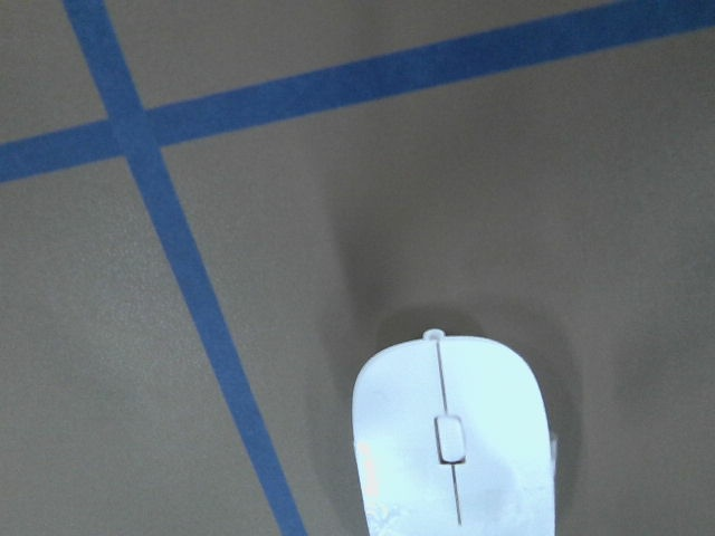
The depth of point (160, 112) is 14.0 cm.
Point (638, 77) is at a depth of 13.1 cm.
The distance from the camera to point (213, 135) is 14.2 cm.
The 3D distance between point (213, 135) and point (30, 30) comes to 5.2 cm.
